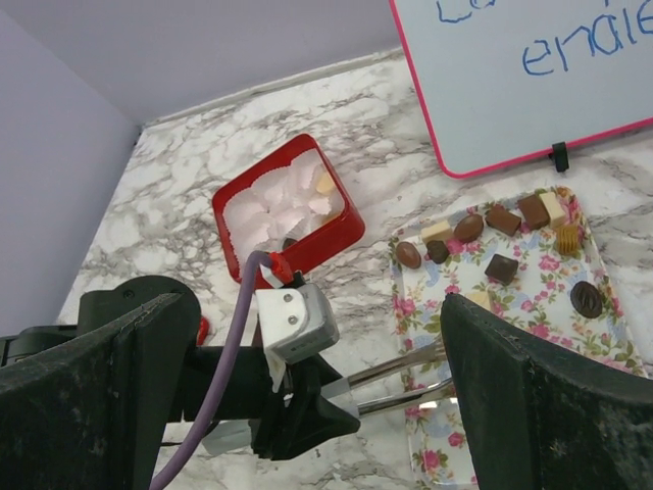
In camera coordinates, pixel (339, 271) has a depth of 57.9 cm.
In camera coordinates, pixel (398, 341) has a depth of 49.4 cm.
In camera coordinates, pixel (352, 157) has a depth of 67.0 cm.
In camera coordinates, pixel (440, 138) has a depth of 52.8 cm.
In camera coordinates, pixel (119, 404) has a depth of 10.1 cm.
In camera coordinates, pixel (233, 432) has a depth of 38.1 cm.
